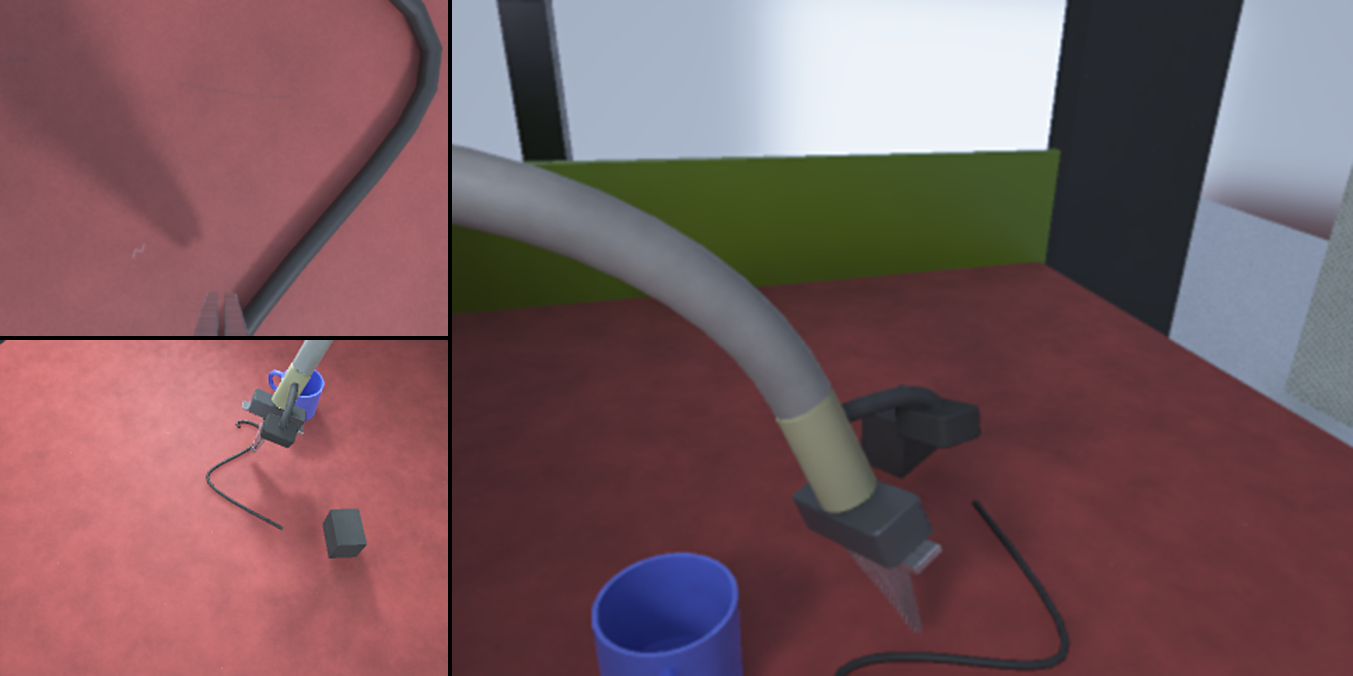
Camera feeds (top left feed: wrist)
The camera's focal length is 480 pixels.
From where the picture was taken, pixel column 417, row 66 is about 165 millimetres away.
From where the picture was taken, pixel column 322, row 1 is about 152 millimetres away.
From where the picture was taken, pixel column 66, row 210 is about 132 millimetres away.
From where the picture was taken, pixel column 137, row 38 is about 135 millimetres away.
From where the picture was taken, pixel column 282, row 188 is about 152 millimetres away.
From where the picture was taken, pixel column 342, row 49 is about 155 millimetres away.
